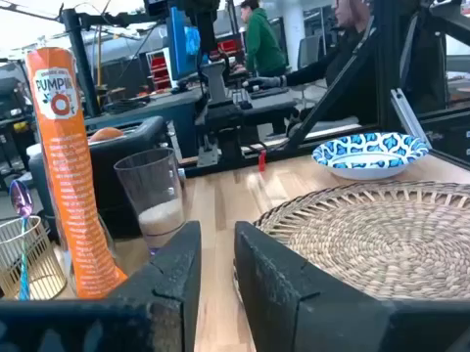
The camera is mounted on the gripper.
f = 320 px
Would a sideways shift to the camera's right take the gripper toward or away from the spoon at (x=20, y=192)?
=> away from
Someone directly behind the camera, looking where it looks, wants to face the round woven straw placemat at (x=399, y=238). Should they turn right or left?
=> right
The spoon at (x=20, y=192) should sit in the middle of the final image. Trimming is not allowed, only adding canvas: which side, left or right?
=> left
